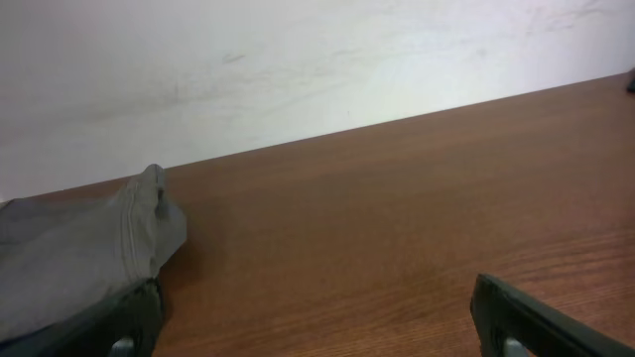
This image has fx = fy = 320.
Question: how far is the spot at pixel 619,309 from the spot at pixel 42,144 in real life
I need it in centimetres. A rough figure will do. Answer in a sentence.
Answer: The distance of the spot at pixel 42,144 from the spot at pixel 619,309 is about 81 centimetres.

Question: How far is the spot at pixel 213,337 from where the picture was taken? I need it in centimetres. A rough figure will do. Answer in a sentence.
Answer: The z-distance from the camera to the spot at pixel 213,337 is 28 centimetres.

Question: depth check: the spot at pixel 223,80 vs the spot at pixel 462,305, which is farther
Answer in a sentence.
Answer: Of the spot at pixel 223,80 and the spot at pixel 462,305, the one sitting further away is the spot at pixel 223,80.

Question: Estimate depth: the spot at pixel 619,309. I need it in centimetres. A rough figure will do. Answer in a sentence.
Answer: The estimated depth of the spot at pixel 619,309 from the camera is 25 centimetres.

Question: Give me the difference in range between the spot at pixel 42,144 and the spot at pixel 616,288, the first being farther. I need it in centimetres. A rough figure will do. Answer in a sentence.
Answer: Subtracting the depth of the spot at pixel 616,288 from that of the spot at pixel 42,144 gives 31 centimetres.

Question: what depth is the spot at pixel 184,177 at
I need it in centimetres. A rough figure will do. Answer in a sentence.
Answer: The spot at pixel 184,177 appears at a camera distance of 57 centimetres.

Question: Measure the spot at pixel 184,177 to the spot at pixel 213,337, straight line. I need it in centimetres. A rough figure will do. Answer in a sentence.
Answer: The vector from the spot at pixel 184,177 to the spot at pixel 213,337 has a length of 36 centimetres.

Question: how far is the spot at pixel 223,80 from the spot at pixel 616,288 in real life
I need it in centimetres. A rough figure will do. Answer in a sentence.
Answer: The distance from the spot at pixel 616,288 to the spot at pixel 223,80 is 57 centimetres.

